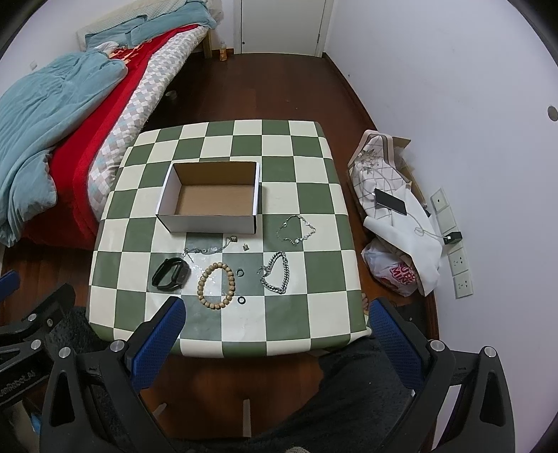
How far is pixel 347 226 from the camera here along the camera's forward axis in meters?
0.42

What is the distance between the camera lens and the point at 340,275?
1.237 feet

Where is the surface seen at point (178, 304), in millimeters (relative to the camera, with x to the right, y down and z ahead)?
(-50, 38, 95)

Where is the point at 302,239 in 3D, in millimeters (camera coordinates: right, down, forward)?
(43, 24, 400)

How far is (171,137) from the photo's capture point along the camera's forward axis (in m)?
0.50

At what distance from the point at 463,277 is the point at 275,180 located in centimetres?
72.5

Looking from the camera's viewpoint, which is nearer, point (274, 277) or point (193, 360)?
point (274, 277)

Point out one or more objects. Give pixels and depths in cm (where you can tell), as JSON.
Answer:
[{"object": "open cardboard box", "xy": [208, 222], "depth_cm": 35.5}, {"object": "wooden bead bracelet", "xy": [216, 286]}]

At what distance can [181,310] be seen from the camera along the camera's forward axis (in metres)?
0.10

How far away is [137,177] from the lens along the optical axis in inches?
17.17

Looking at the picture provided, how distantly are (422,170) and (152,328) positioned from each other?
102.7 centimetres

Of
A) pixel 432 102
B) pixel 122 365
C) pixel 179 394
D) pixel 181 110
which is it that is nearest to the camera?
pixel 122 365

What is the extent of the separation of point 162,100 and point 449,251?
6.283ft

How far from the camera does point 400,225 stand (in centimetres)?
68.4

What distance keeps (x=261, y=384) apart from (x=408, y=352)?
2.414ft

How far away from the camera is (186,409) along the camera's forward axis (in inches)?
20.65

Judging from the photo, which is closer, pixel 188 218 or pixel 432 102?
pixel 188 218

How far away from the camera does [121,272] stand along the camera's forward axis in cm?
33.9
